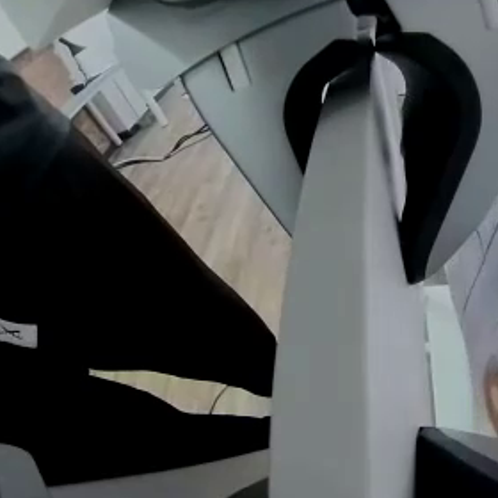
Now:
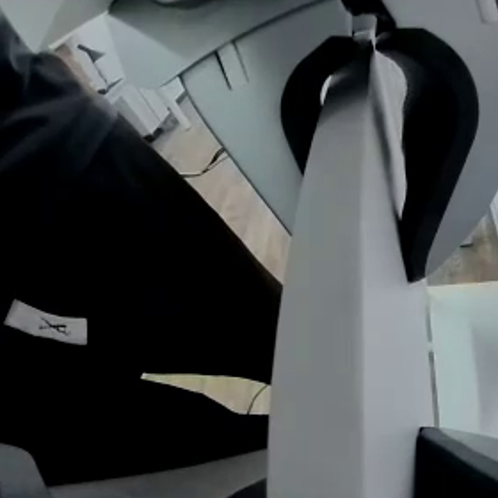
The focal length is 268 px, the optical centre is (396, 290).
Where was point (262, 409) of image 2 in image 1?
[228, 410]
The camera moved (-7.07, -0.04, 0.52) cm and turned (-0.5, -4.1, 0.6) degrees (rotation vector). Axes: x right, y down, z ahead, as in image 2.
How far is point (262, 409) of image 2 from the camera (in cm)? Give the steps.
Same point in image 1: (228, 410)
Lens distortion: too large to triangulate
Depth ≈ 89.4 cm
